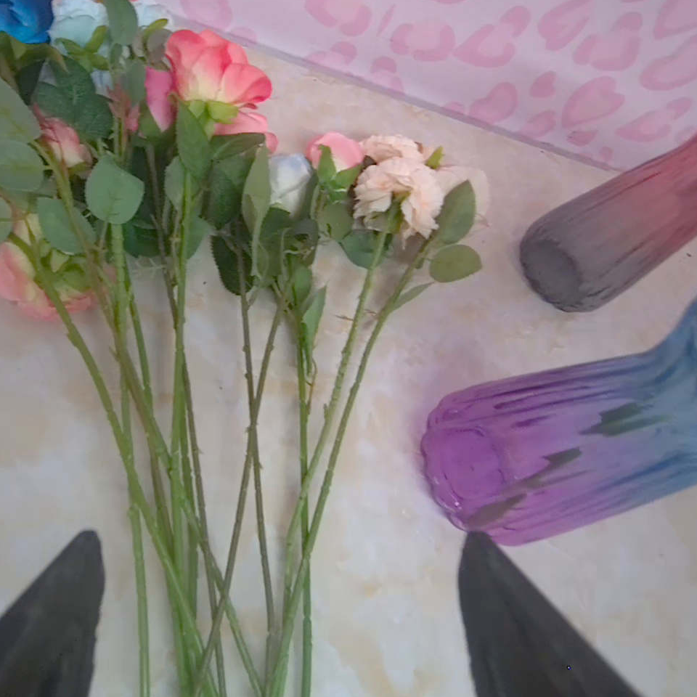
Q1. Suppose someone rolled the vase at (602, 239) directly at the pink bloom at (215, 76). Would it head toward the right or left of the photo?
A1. Left

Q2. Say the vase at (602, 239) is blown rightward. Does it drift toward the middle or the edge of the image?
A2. The edge

